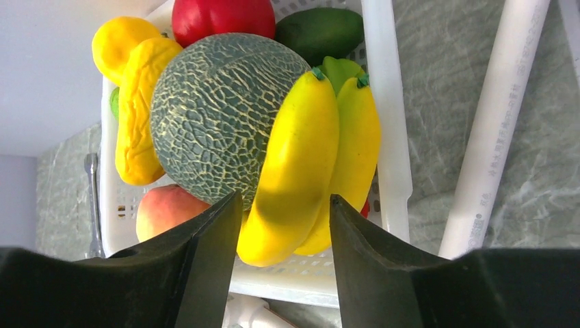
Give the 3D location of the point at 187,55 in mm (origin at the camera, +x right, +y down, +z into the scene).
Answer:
(-62, -62, 171)

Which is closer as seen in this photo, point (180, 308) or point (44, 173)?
point (180, 308)

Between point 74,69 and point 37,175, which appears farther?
point 37,175

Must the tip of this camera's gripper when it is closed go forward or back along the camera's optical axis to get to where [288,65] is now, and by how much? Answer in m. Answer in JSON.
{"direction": "forward", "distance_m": 0.020}

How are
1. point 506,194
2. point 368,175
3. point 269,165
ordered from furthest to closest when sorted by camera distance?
point 506,194
point 368,175
point 269,165

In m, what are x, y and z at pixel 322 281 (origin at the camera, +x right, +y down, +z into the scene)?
(0.017, 0.073, 0.182)

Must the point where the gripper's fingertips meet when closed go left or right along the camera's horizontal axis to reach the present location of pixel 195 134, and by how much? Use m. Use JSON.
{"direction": "left", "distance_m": 0.048}

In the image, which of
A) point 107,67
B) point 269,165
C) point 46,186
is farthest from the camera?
point 46,186

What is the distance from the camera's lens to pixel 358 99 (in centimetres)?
15.1

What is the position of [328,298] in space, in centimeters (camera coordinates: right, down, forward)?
(2.0, 8.0, 17.4)

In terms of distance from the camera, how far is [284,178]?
0.129 m

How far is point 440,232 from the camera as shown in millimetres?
238

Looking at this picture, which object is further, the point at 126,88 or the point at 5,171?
the point at 5,171

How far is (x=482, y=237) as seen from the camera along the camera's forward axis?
20.4 centimetres

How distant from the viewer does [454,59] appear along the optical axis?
23.9 cm

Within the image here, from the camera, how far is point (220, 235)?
10.6 cm

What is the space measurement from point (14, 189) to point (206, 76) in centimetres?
98.1

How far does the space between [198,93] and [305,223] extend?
0.087 metres

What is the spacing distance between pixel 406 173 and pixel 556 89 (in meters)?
0.140

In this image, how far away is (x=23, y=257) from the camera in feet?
0.112

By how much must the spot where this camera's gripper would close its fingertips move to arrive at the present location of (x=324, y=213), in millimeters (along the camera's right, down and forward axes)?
(20, 7, 1)

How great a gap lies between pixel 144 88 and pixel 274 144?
146 mm

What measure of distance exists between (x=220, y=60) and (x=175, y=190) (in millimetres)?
112

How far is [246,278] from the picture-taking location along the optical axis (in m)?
0.212

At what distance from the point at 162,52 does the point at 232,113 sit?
116 mm

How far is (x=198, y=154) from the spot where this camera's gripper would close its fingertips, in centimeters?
5.3

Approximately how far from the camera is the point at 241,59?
0.161 meters
